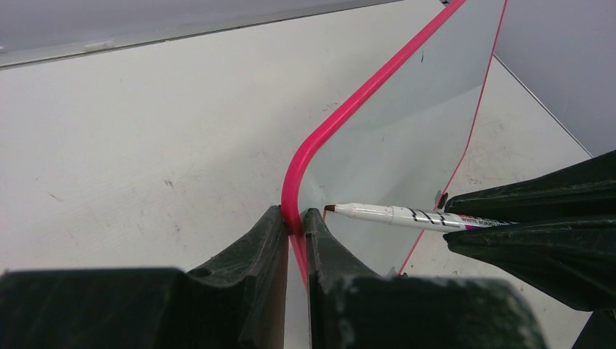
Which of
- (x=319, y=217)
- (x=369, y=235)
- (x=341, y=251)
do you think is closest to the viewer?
(x=341, y=251)

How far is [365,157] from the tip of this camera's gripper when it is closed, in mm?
55

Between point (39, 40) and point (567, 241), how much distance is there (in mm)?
594

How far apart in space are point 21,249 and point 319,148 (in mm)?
351

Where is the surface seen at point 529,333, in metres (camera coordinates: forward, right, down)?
(0.030, 0.022, 0.015)

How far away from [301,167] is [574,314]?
58.0cm

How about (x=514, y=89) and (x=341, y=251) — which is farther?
(x=514, y=89)

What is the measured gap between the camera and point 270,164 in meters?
0.440

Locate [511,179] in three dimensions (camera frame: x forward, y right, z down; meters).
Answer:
(0.573, 0.378, 0.001)

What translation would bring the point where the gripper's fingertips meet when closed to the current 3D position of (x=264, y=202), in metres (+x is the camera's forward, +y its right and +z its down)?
(0.262, -0.049, 0.014)

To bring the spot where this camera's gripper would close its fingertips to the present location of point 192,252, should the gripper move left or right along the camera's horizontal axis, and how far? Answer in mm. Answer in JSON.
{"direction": "left", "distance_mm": 125}

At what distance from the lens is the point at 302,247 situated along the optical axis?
0.139m

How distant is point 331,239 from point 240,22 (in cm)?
56.1

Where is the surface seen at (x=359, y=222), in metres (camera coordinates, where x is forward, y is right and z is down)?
(0.199, 0.033, 0.027)

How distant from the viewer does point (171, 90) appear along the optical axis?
1.470ft

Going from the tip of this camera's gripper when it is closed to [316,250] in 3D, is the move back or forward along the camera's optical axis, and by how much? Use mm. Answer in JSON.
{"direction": "back", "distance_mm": 58}

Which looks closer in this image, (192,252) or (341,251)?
(341,251)

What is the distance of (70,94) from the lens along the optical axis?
40.0cm

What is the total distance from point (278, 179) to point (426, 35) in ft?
0.914

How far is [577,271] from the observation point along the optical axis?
14.1cm

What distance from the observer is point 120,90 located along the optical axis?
42.4 centimetres

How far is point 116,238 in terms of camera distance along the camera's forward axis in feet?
1.118

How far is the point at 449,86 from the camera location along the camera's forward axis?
0.276 metres

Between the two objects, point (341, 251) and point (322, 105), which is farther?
point (322, 105)

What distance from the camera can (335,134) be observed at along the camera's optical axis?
142 mm

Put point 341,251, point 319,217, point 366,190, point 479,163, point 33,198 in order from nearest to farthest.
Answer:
point 341,251 < point 319,217 < point 366,190 < point 33,198 < point 479,163

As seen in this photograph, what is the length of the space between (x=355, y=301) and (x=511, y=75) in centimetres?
89.6
